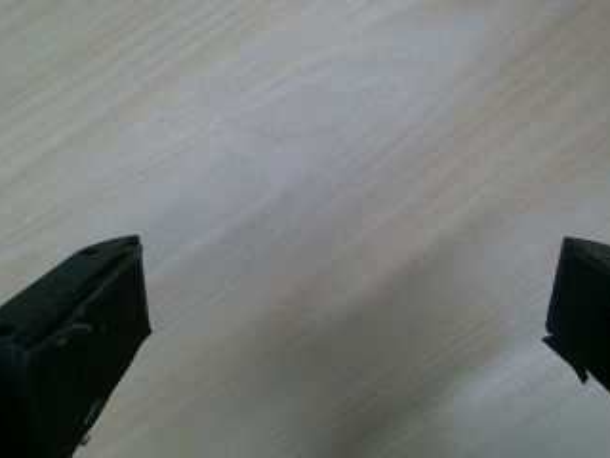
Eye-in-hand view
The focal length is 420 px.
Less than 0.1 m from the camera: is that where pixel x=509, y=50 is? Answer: no
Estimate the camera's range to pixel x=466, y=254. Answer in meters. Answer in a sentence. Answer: Seen from the camera, pixel x=466, y=254 lies at a depth of 0.131 m.
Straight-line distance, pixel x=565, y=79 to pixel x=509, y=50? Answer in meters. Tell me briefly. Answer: Straight-line distance, pixel x=565, y=79 to pixel x=509, y=50: 0.020 m.
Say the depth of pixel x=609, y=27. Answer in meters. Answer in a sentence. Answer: From the lens, pixel x=609, y=27 is about 0.134 m away.
